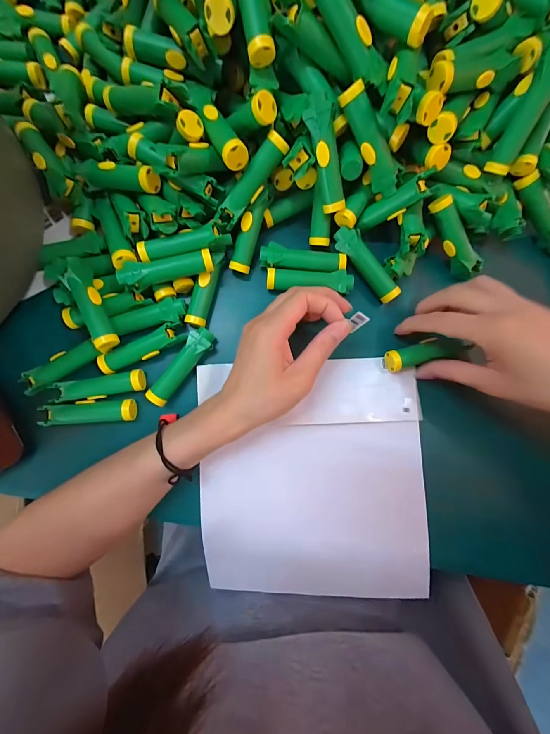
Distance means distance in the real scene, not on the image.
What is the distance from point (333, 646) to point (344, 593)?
0.083 m

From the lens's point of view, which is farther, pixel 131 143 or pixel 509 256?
pixel 509 256

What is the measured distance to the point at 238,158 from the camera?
0.230m

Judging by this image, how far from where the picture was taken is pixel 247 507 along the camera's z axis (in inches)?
12.21

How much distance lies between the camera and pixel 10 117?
267 mm

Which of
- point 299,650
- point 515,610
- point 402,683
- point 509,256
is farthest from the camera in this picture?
point 515,610

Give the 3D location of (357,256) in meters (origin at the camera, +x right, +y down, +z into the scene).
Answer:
(0.077, -0.104, 0.280)

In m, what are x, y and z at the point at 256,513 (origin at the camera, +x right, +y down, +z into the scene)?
(-0.020, 0.154, 0.313)

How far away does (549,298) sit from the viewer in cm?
31.0

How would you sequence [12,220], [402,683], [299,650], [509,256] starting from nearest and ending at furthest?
[402,683] → [299,650] → [12,220] → [509,256]

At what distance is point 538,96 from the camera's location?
0.761 feet

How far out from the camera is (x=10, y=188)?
248 millimetres

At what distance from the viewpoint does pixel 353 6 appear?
0.664 feet

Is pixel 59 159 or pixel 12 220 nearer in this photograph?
pixel 12 220

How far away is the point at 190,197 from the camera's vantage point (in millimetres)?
266

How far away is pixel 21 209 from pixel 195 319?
6.86 inches

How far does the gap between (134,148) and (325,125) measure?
0.153 meters

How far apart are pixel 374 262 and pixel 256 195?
0.397 feet

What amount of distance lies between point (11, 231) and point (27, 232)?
0.020 m

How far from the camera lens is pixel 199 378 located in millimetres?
283

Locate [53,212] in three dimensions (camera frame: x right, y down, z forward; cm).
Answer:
(-21.7, -15.1, 29.3)

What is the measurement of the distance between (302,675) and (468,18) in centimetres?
49.6
